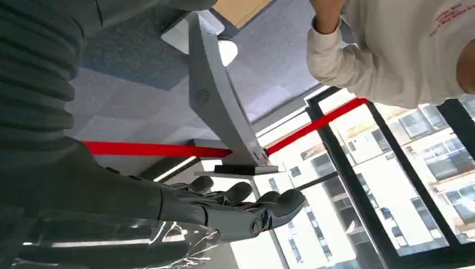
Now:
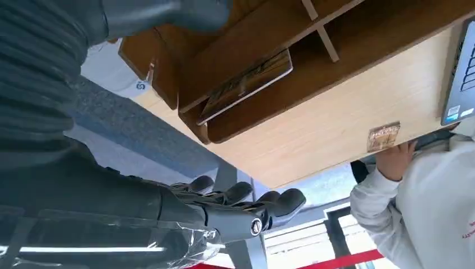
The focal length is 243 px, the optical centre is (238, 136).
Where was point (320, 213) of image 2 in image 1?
[300, 102]
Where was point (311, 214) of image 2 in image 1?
[292, 106]
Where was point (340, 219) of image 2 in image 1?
[319, 103]
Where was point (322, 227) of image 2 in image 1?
[306, 115]
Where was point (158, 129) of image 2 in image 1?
[112, 38]
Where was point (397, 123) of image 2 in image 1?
out of view
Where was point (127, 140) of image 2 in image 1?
[83, 59]
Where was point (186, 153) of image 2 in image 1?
[153, 63]
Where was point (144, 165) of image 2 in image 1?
[113, 86]
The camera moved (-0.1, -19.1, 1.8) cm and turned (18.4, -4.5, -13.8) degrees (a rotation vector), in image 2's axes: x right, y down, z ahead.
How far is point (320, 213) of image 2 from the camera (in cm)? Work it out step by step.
Same point in image 1: (300, 102)
Lens distortion: small
Without the rotation = (300, 102) rotated by (-18.4, 4.5, 13.8) degrees = (319, 199)
Disparity in y = 199 - 213 = -14 px
Pixels from centre = 199 - 136 = 63 px
Depth = (focal length * move down - pixels from centre * move ahead) / disparity = (243 * (-19.1) - 63 * 1.8) / (-14) = (-4641.3 - 113.4) / (-14) = -4754.7 / (-14) = 339.6 cm
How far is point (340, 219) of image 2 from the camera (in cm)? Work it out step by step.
Same point in image 1: (319, 103)
Lens distortion: small
Without the rotation = (319, 103) rotated by (-18.4, 4.5, 13.8) degrees = (339, 205)
Disparity in y = 205 - 219 = -14 px
Pixels from centre = 205 - 136 = 69 px
Depth = (focal length * move down - pixels from centre * move ahead) / disparity = (243 * (-19.1) - 69 * 1.8) / (-14) = (-4641.3 - 124.2) / (-14) = -4765.5 / (-14) = 340.4 cm
